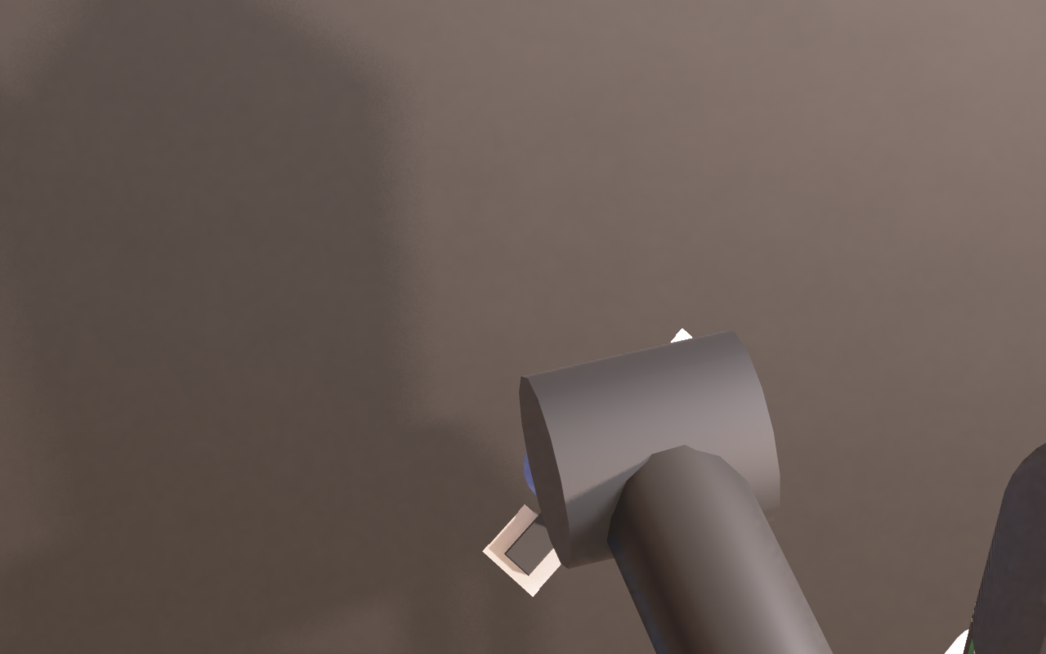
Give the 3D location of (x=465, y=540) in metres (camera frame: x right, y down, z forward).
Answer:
(-0.039, 0.146, 1.764)

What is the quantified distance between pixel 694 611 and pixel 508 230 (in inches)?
30.87

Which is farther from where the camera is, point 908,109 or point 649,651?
point 649,651

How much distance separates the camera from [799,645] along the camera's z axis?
70.5 centimetres

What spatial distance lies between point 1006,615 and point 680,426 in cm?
22.5

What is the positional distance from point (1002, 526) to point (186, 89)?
2.100 feet

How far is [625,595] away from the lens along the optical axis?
1809 mm

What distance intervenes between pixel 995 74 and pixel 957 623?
57.2cm

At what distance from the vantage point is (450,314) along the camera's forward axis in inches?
61.21

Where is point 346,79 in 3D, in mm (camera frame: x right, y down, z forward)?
(-95, -133, 1390)

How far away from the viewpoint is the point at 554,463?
0.750m

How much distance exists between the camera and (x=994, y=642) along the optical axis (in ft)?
3.086

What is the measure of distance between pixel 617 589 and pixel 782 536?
0.444 ft

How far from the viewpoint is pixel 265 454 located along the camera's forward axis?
1693 millimetres

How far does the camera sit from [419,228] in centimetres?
149.0

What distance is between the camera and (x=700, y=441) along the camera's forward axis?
0.750 metres

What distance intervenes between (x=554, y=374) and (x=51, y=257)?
32.47 inches

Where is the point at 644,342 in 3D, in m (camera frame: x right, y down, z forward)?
(0.074, 0.010, 1.565)

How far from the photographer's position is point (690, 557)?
72.4 centimetres

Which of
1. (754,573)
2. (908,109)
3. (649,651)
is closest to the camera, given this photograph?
(754,573)

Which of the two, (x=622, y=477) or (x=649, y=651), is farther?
(x=649, y=651)

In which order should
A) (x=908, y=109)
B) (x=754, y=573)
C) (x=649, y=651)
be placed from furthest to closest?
1. (x=649, y=651)
2. (x=908, y=109)
3. (x=754, y=573)

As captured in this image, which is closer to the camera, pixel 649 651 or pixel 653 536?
pixel 653 536
